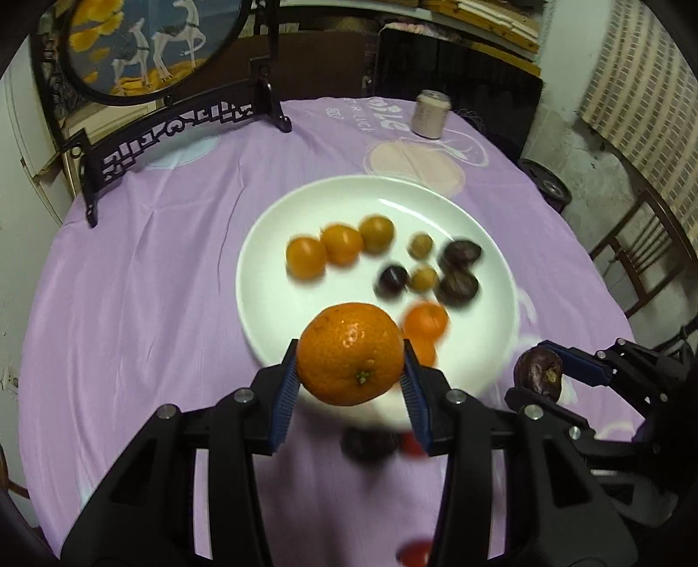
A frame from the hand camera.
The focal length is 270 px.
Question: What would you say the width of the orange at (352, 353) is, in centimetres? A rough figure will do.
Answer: 4 cm wide.

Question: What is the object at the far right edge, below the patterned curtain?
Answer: a wooden chair

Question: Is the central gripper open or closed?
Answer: It is partly open, with its jaws closed around an orange fruit.

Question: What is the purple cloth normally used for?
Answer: It is used to cover and protect a table.

